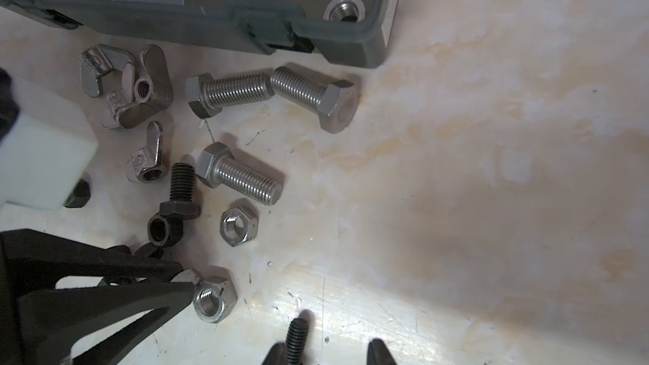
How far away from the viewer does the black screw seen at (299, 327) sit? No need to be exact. About 17 centimetres.
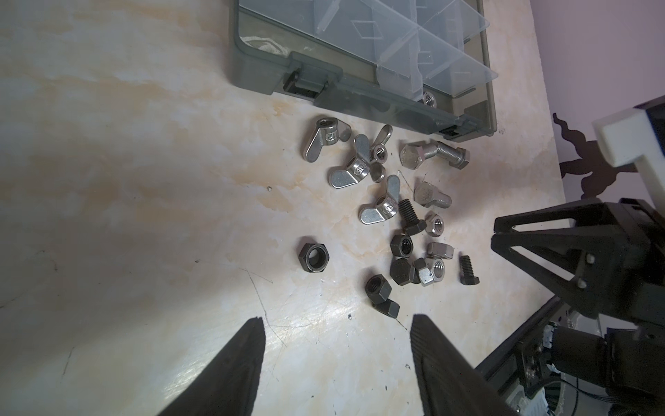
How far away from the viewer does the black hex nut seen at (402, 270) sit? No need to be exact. About 22 centimetres.
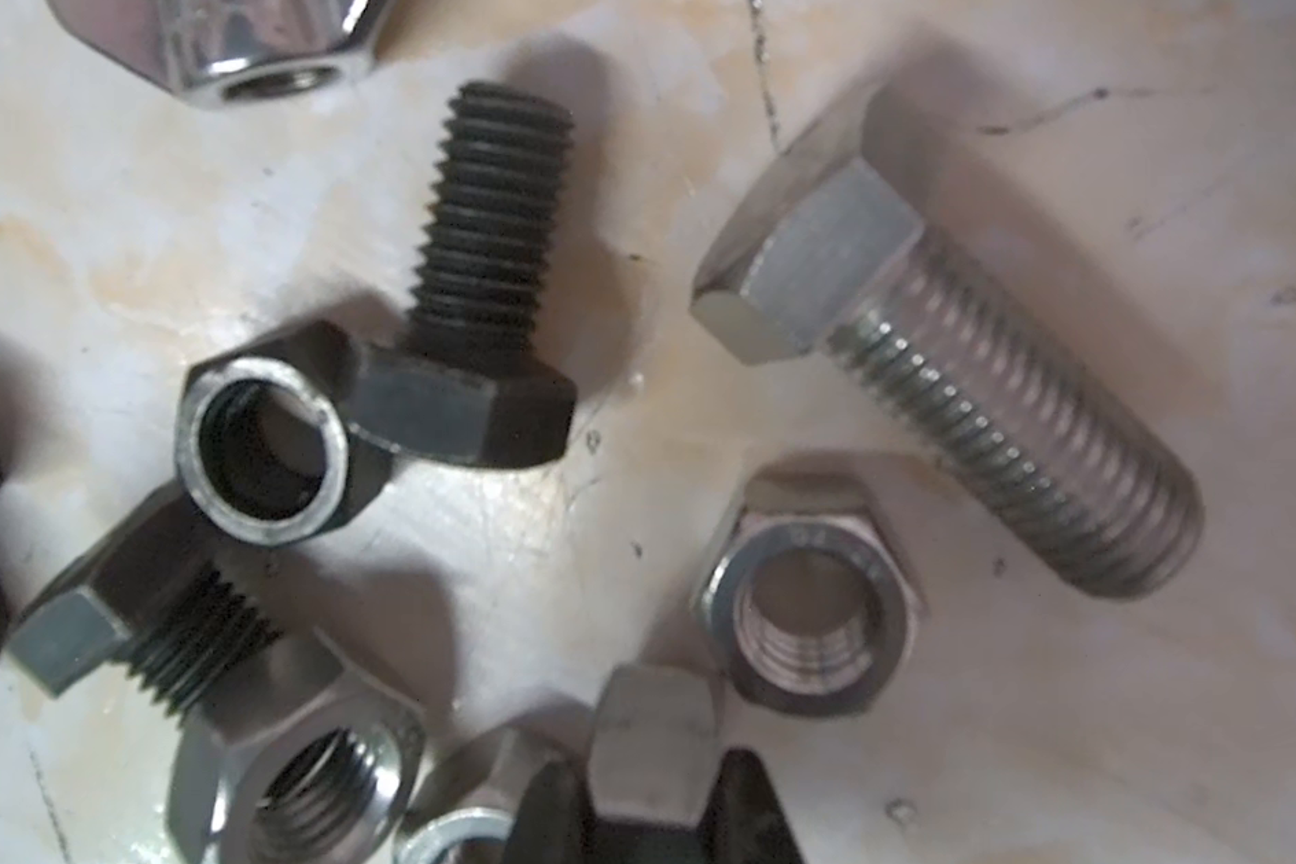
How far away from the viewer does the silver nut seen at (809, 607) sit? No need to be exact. About 10 centimetres.
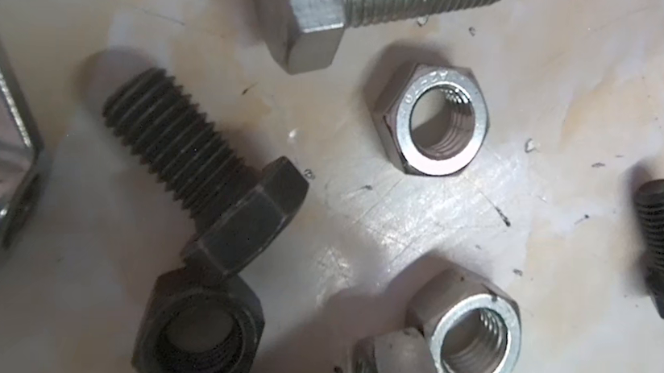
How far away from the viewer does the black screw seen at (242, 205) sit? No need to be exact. About 9 centimetres.
